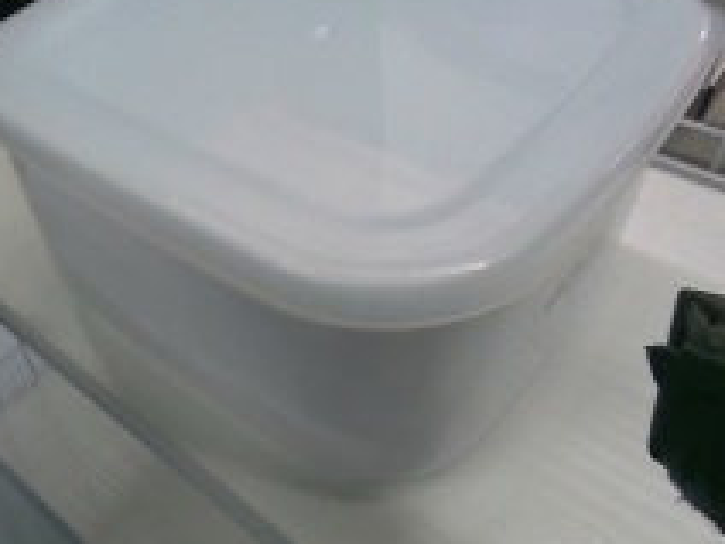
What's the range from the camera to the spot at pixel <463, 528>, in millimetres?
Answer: Approximately 146 mm
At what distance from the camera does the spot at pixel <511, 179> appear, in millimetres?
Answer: Approximately 120 mm
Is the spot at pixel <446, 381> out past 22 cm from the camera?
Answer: No
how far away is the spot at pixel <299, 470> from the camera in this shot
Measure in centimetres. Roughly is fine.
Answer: Approximately 15 cm
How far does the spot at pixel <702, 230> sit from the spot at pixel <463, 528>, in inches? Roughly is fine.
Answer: Approximately 4 in
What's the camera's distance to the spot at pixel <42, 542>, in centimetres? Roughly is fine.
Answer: Approximately 34 cm
